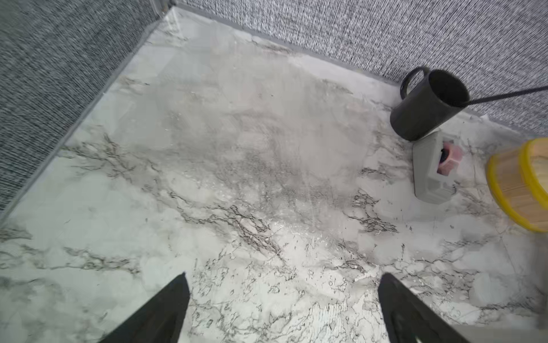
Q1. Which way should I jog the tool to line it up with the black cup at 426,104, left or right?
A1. Hmm, right.

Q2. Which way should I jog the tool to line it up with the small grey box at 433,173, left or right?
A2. Hmm, right.

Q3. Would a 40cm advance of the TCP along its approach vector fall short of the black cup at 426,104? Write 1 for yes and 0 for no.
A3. 0

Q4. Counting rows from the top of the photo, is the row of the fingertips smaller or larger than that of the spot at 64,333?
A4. The row number is smaller for the fingertips.

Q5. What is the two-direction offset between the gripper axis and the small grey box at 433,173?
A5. The gripper should go 26.9cm right and 6.2cm down.

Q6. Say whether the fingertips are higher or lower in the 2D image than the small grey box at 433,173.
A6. The fingertips are lower in the 2D image.

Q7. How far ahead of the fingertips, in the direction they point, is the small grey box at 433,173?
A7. 23.6cm.

